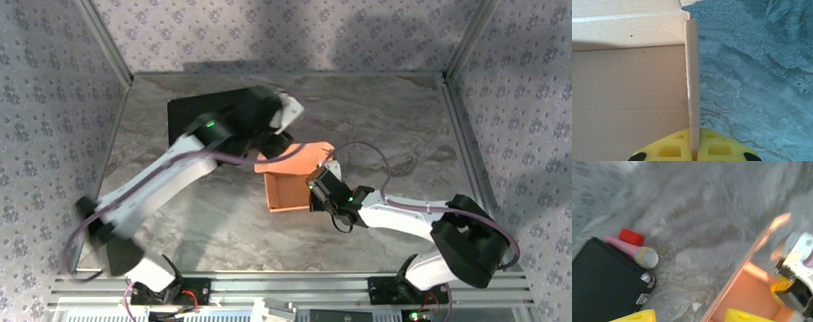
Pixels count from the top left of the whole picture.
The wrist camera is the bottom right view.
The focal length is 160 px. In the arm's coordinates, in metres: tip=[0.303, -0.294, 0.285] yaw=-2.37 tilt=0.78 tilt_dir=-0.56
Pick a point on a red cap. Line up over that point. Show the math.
Red cap: at (630, 238)
Spot straight below the gripper: (717, 312)
Offset right in the image: about -0.208 m
Offset up in the image: about 0.178 m
Image right, in the arm's axes = (cos(yaw), sin(yaw)) = (cos(-2.37), sin(-2.37)) = (-0.717, -0.697)
Image up, in the arm's axes = (-sin(yaw), cos(yaw)) = (0.697, -0.717)
Move = offset right * image right + offset up * image up = -0.208 * (-0.717, -0.697) + 0.178 * (0.697, -0.717) = (0.273, 0.017) m
Goal = tip + move = (0.303, -0.294) + (0.273, 0.017) = (0.576, -0.277) m
Distance to move = sqrt(0.273^2 + 0.017^2) = 0.274 m
Lined up before moving (within 0.02 m)? 0.274 >= 0.02, so no
